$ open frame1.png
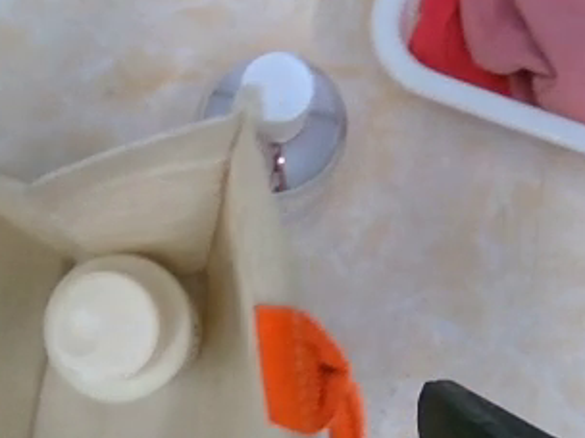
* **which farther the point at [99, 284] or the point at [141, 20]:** the point at [141, 20]
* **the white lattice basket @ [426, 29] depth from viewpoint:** 17 inches
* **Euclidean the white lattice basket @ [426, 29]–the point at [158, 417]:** 11 inches
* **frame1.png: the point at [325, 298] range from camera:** 18 inches
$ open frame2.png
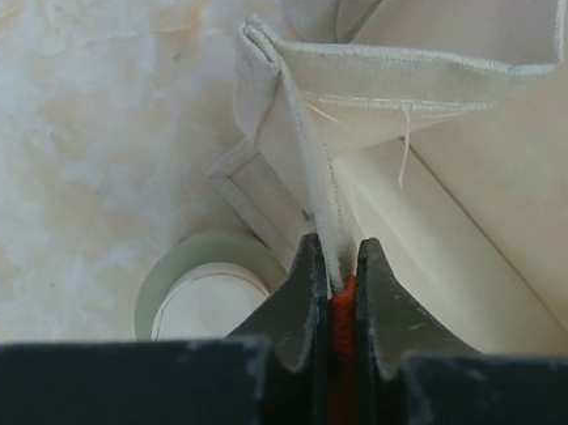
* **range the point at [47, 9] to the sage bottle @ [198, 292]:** 10 inches
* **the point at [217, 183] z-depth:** 14 inches
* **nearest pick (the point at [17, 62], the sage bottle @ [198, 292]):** the sage bottle @ [198, 292]
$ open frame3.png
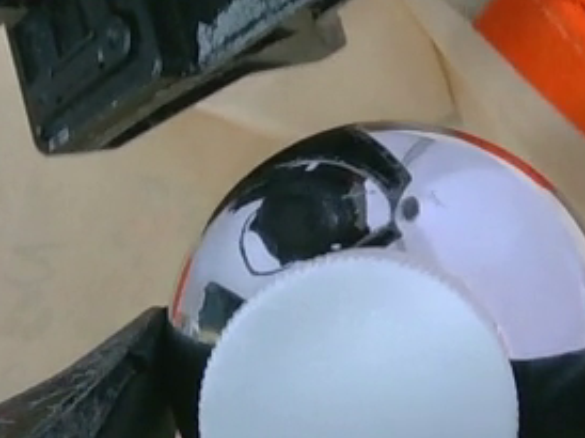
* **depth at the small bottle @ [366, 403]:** 4 inches
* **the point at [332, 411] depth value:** 4 inches
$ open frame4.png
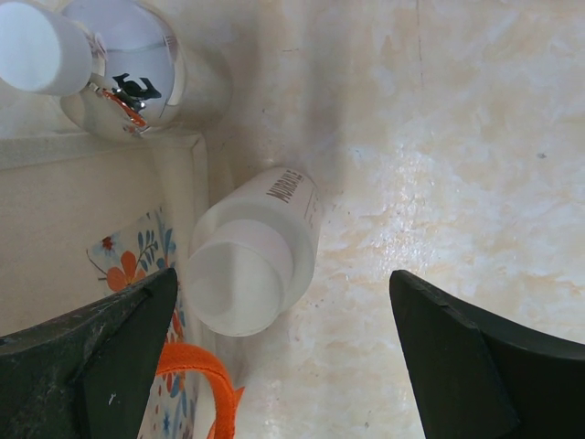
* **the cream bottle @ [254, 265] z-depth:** 6 inches
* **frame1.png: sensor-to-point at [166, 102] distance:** 19 inches
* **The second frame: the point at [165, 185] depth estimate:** 14 inches
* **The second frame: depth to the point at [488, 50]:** 5 inches
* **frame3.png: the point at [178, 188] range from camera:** 13 inches
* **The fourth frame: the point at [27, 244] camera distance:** 6 inches
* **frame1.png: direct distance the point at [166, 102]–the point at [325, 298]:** 6 inches
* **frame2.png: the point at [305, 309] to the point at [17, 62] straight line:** 12 inches
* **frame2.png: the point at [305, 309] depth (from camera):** 4 inches
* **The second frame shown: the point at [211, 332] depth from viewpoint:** 8 inches
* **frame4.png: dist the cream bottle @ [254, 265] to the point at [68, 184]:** 4 inches
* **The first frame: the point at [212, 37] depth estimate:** 19 inches
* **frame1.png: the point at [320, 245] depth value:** 19 inches
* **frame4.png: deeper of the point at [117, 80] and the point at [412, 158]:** the point at [412, 158]
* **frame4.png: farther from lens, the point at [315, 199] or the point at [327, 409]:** the point at [327, 409]
